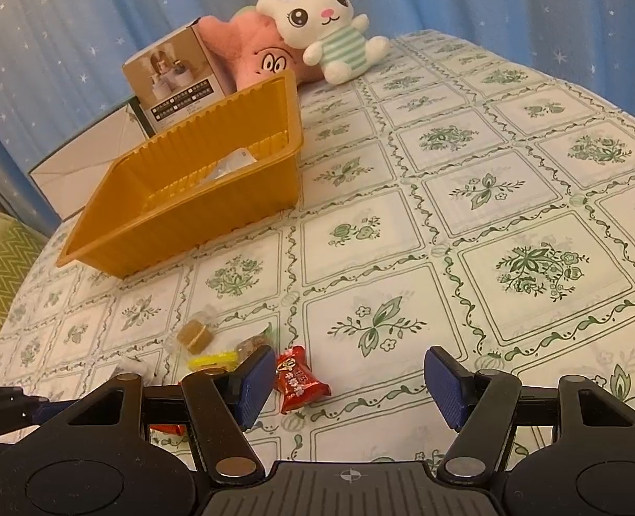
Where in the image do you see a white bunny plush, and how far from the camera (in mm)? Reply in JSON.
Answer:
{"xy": [329, 29], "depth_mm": 487}

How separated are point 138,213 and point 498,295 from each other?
0.433 meters

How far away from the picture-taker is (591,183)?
21.8 centimetres

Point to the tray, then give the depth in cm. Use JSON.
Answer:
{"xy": [193, 197], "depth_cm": 29.2}

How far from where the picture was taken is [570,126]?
10.68 inches

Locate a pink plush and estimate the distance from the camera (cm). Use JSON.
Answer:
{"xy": [257, 51], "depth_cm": 53.1}

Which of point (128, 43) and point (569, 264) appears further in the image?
point (128, 43)

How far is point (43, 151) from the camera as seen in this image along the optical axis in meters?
1.071

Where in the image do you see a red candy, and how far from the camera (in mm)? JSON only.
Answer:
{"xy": [298, 378], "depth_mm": 188}

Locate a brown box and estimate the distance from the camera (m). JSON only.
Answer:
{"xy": [173, 76], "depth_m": 0.532}

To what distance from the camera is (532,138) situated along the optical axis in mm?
280

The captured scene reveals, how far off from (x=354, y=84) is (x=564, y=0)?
0.510m

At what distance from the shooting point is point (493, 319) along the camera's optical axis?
185 mm

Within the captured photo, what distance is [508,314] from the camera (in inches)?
7.20

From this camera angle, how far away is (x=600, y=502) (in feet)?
0.125

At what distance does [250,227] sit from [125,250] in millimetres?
124

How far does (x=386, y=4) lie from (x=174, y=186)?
0.517m

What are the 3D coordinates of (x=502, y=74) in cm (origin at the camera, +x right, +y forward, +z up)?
(20.7, 37.4, 21.1)

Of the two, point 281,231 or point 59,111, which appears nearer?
point 281,231

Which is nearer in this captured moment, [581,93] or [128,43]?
[581,93]

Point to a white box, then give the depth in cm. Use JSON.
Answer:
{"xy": [84, 159], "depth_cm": 58.2}

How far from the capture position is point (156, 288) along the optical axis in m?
0.338

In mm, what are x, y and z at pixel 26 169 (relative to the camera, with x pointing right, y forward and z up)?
(-1073, 1115, 319)
